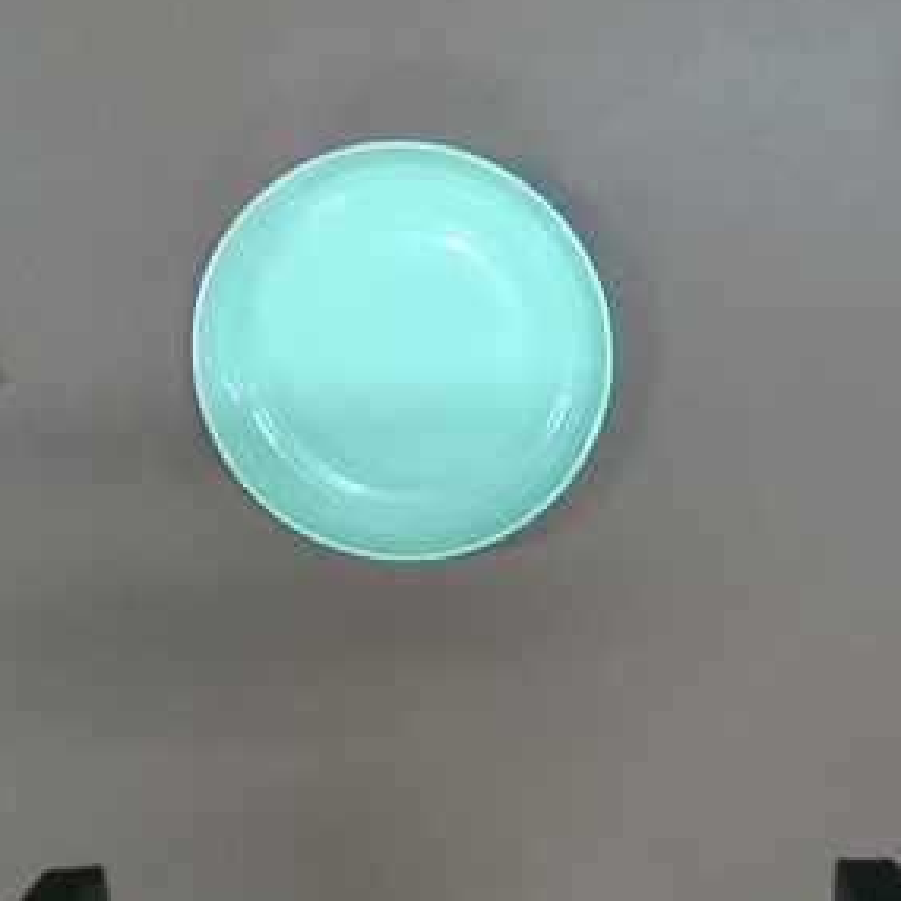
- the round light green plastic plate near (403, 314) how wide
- ~19.7 centimetres
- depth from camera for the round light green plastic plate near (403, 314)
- ~59.3 centimetres
